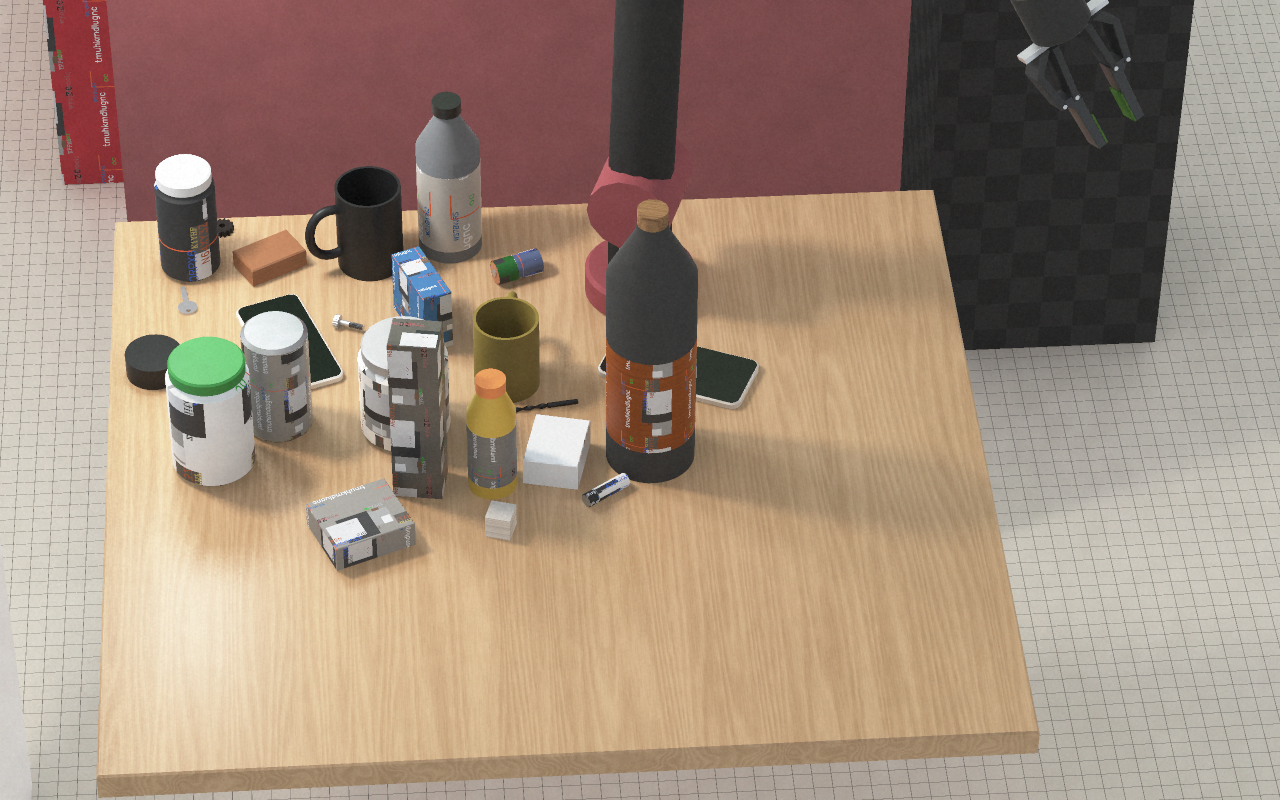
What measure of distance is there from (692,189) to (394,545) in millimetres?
920

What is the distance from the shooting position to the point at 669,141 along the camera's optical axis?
4.22 m

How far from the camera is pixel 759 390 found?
13.976 ft

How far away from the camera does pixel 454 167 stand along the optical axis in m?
4.32

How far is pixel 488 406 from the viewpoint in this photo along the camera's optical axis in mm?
4067

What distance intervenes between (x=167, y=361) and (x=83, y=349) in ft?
4.56

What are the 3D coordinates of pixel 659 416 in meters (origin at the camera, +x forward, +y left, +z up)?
(4.098, -0.019, -0.016)

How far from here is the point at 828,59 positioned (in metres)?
4.75

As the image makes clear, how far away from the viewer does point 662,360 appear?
405.1cm

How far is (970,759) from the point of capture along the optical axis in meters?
5.06

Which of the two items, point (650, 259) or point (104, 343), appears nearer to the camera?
point (650, 259)

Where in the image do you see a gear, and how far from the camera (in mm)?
(225, 227), 4436 mm

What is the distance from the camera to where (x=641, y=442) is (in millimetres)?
4121

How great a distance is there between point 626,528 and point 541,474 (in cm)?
10.4

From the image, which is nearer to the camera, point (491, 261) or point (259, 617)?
point (259, 617)

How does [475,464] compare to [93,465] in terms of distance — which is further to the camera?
[93,465]

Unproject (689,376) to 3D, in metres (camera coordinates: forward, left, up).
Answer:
(4.089, -0.048, 0.023)

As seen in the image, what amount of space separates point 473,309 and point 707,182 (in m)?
0.58
